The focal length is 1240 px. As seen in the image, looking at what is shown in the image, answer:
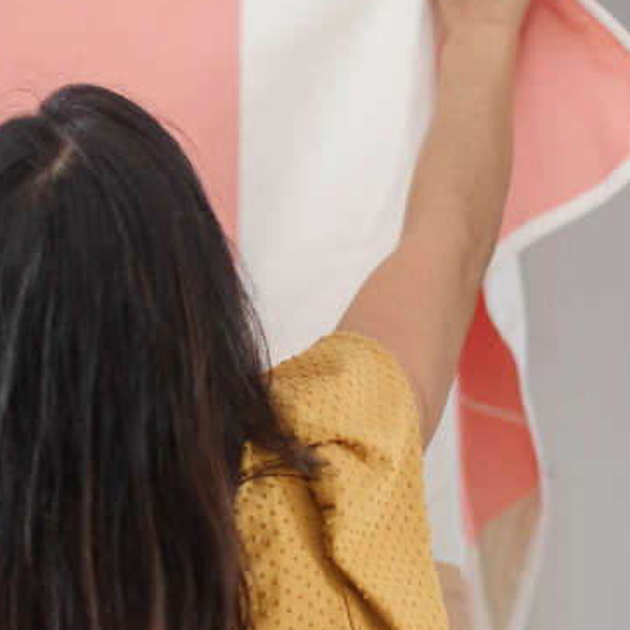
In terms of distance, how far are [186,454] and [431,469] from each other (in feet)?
1.81

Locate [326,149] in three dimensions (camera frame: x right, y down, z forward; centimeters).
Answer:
(1, -16, 118)

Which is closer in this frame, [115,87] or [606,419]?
[115,87]

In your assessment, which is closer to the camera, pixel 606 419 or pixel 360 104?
pixel 360 104

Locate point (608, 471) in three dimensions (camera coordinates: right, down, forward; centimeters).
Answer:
(51, 27, 224)

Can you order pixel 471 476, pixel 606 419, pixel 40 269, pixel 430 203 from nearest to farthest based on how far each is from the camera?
pixel 40 269 → pixel 430 203 → pixel 471 476 → pixel 606 419

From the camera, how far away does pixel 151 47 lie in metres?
1.15

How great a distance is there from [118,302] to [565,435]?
167 centimetres

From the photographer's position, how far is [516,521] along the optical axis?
4.35 ft

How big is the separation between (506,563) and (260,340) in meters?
0.62

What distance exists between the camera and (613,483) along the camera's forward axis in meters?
2.25

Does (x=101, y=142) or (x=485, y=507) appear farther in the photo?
(x=485, y=507)

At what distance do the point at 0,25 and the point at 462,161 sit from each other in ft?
1.45

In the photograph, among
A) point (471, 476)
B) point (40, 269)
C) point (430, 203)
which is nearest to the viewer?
point (40, 269)

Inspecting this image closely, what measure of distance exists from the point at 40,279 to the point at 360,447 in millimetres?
229

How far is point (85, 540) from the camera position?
0.66 meters

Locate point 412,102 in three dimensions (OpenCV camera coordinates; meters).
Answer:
(0.09, -0.20, 1.17)

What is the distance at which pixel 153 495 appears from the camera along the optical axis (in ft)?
2.21

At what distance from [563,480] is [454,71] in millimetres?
1269

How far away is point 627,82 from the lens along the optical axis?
1.21 meters

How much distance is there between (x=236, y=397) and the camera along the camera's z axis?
73 centimetres

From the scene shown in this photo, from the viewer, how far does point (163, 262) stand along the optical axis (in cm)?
69

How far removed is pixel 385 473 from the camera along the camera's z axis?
2.53ft
